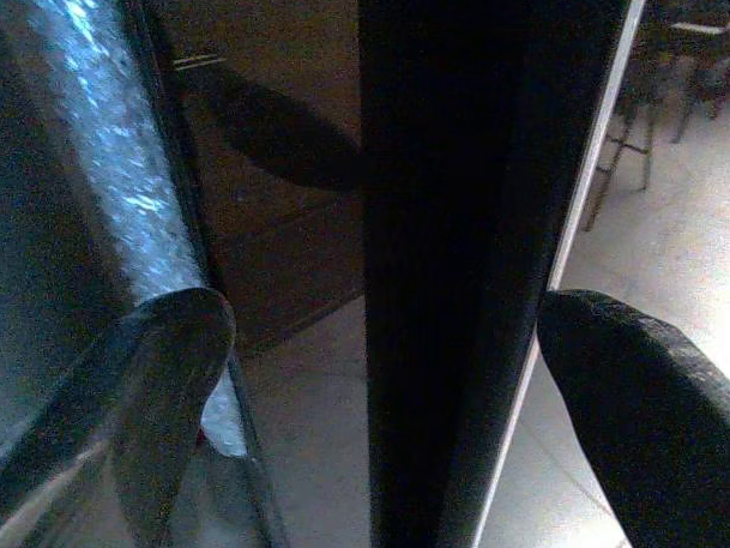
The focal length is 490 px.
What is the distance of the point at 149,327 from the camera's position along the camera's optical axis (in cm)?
7.5

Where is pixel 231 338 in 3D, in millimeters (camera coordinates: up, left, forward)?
(-13, 28, 101)

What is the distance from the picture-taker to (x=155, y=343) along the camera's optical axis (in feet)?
0.241

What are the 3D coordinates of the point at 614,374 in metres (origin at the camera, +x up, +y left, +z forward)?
(-0.016, -0.040, 0.077)

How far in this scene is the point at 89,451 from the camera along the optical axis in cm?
5.8

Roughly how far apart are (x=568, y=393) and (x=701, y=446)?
0.088 feet

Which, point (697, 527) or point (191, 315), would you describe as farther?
point (191, 315)

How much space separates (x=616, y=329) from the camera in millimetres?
79

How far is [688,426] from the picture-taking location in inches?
2.53

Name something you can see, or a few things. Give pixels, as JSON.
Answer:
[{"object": "dark fridge door", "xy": [466, 223]}]

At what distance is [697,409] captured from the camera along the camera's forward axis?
0.210ft

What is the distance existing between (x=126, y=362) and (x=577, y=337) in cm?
7.5

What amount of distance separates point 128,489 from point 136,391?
1.2cm

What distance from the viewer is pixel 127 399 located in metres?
0.064

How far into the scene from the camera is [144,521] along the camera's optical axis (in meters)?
0.067

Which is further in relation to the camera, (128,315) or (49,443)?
(128,315)
